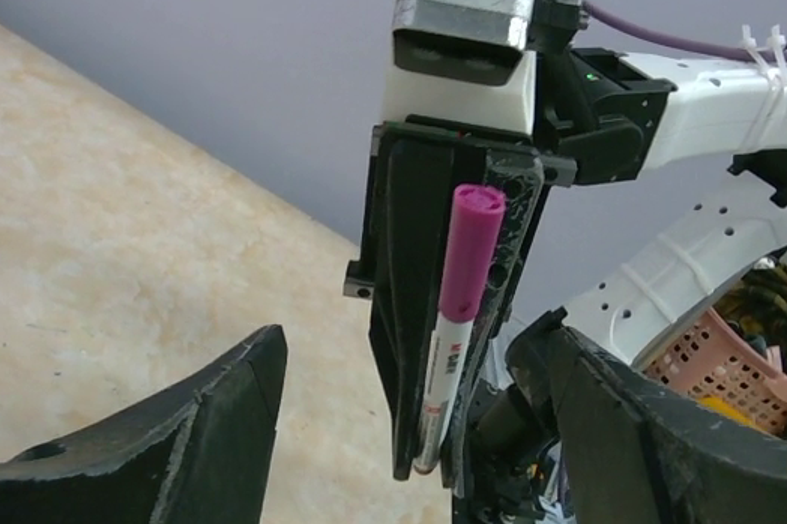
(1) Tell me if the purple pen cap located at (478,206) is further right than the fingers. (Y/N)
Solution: Y
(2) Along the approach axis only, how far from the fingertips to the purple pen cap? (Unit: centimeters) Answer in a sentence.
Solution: Projected onto the approach axis, the distance from the fingertips to the purple pen cap comes to 1.2 cm.
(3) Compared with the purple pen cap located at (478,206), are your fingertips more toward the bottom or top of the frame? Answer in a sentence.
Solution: The fingertips are closer to the bottom edge than the purple pen cap located at (478,206).
